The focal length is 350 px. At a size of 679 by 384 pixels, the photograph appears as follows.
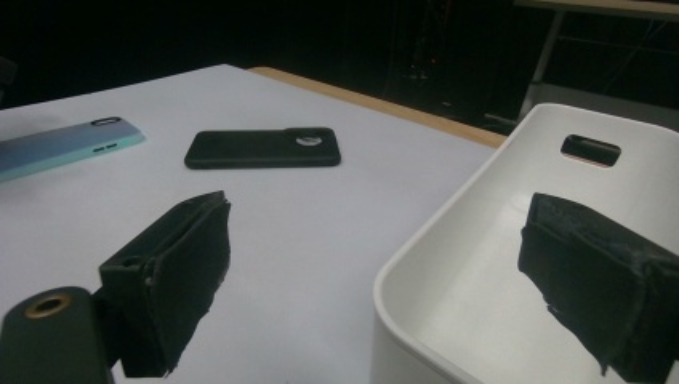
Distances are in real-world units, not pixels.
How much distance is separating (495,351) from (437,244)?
88mm

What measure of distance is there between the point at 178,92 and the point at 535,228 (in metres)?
0.574

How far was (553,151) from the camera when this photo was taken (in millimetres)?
302

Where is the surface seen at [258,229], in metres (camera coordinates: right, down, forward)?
(-0.066, 0.032, 0.286)

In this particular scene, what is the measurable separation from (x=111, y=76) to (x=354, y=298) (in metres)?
1.122

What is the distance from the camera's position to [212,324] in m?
0.213

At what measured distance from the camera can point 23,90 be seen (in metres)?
0.843

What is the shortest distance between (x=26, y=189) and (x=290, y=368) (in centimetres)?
30.7

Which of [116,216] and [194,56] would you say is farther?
[194,56]

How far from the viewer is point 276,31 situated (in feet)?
5.153

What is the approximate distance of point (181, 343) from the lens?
0.070 meters

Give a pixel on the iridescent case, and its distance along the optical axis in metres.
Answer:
[69,144], 0.374 metres

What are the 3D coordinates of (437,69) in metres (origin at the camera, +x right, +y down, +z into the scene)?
(0.559, -0.686, 1.955)

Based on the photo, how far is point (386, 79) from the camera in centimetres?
159.2

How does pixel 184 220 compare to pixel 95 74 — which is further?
pixel 95 74

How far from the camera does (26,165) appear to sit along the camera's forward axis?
1.118 ft

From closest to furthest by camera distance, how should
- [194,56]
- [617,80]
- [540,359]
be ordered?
1. [540,359]
2. [194,56]
3. [617,80]

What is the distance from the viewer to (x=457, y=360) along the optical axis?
0.199 m
